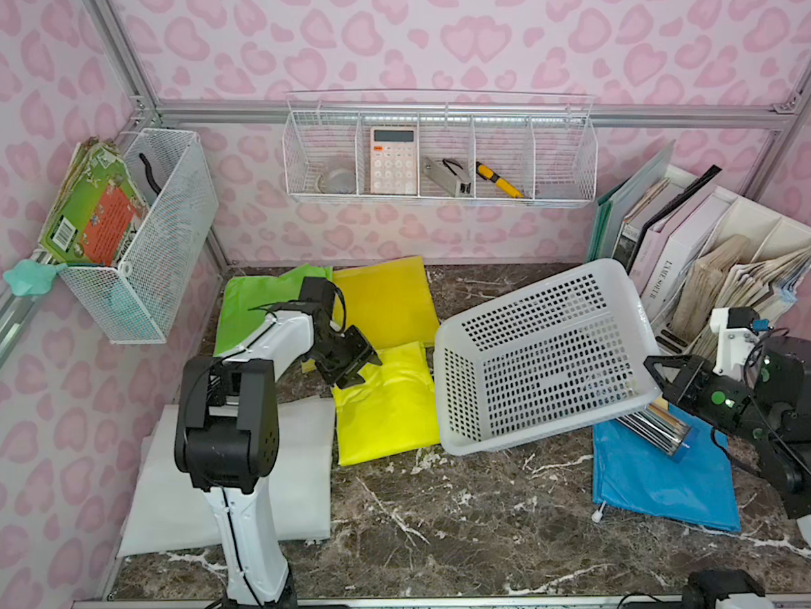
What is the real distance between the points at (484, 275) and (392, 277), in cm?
21.4
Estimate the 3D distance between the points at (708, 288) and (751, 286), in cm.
11.2
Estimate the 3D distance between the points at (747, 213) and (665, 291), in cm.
20.4
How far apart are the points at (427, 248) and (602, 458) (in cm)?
61.5
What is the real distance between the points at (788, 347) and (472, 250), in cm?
79.9
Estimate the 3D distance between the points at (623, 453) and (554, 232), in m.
0.53
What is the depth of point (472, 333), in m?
0.95
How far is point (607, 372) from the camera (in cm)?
84.5
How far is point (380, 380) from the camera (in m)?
1.00
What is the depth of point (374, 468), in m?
0.92
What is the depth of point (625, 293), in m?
0.79
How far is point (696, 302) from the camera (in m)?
1.00
